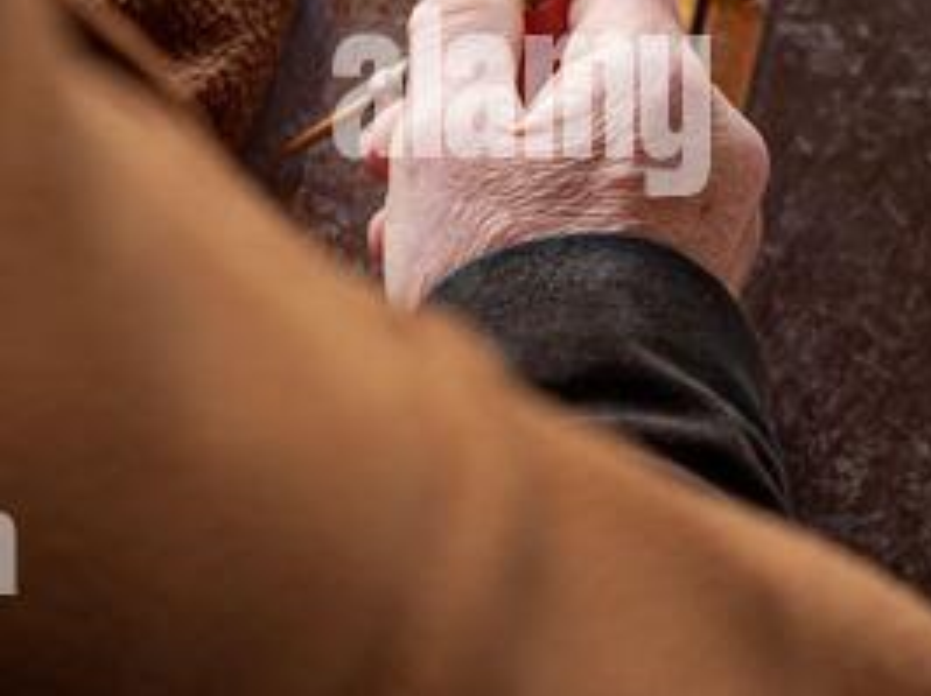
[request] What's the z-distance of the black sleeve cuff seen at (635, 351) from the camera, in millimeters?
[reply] 753
